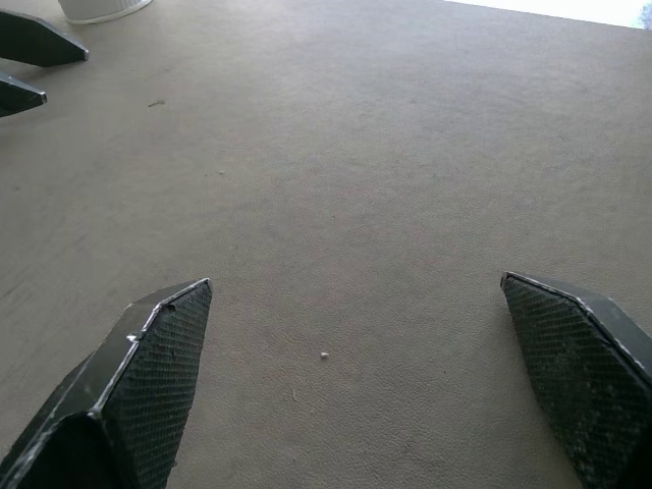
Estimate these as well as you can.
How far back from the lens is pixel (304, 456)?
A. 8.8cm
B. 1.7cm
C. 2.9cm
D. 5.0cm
A. 8.8cm

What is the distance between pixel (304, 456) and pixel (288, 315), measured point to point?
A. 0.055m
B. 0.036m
B. 0.036m

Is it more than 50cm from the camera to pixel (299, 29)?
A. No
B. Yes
A. No

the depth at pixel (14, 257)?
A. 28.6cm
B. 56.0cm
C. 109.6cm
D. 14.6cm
D. 14.6cm

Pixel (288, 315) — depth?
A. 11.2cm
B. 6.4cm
A. 11.2cm

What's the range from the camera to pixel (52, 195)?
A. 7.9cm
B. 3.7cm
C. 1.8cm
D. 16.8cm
D. 16.8cm

